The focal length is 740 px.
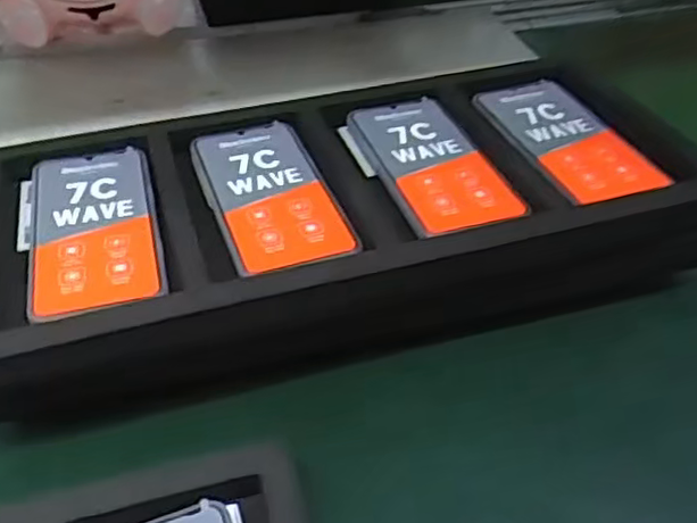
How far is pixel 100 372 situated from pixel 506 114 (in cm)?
34.7

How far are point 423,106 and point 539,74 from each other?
0.10m

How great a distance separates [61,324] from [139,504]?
104 millimetres

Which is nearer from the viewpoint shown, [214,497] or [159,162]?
[214,497]

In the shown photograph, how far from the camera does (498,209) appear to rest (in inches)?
18.85

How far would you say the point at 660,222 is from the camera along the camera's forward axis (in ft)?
1.55

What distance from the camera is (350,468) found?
468mm

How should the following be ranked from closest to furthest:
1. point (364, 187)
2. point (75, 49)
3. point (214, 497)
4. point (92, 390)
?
point (214, 497), point (92, 390), point (364, 187), point (75, 49)

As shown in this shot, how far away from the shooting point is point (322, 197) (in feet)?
1.63

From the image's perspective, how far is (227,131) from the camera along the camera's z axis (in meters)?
0.56

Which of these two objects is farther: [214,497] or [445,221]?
[445,221]

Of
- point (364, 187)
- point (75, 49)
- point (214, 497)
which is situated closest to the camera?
point (214, 497)

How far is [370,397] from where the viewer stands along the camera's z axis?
489 millimetres

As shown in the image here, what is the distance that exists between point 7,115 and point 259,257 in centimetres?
40.9

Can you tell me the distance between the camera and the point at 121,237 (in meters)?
0.47

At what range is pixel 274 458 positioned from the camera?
0.40m

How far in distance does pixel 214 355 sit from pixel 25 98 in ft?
1.36

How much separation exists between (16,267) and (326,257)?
193 mm

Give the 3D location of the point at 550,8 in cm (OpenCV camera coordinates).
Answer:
(24.9, -31.1, 91.3)

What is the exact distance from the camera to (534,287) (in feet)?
1.56

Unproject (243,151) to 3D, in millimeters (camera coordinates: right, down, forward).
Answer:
(-76, -79, 536)

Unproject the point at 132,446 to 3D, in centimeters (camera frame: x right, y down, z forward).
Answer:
(-12.9, 11.0, 44.3)

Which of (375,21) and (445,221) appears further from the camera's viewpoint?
(375,21)
